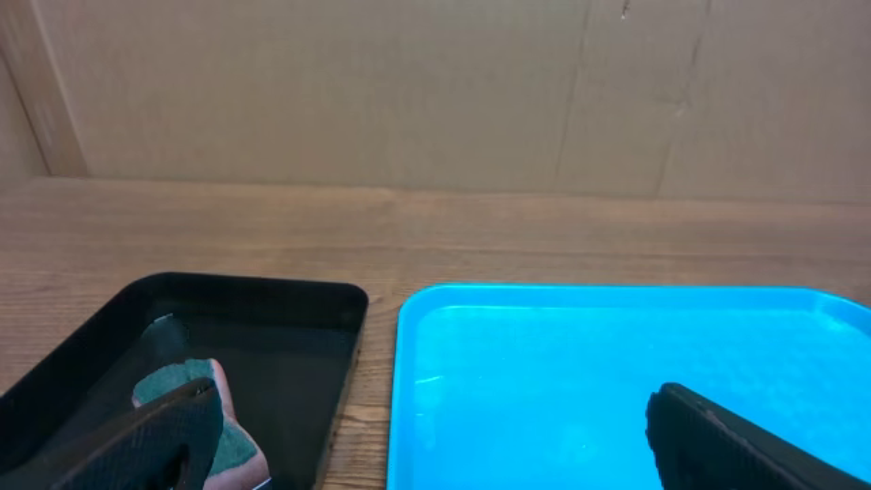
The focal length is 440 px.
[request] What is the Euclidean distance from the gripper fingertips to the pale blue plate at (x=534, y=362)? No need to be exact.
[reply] approximately 10 in
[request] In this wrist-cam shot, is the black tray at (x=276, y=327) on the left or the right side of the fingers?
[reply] left
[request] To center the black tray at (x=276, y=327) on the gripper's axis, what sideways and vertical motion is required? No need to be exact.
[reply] 5 in left; 6 in down
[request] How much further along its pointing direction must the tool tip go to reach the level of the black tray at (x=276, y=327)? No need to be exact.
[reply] approximately 9 in
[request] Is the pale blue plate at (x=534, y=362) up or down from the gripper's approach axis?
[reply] down
